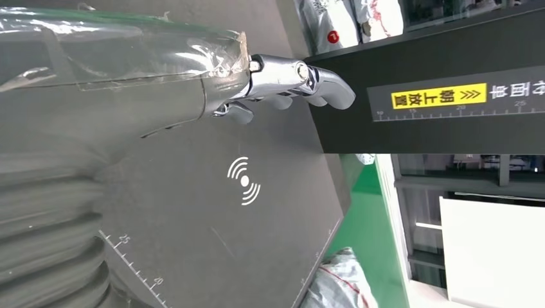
measured depth of point (205, 122) (inches)	9.8
sensor-to-point (219, 23) distance (inches)	10.3
range to point (216, 121) (inches)	10.2
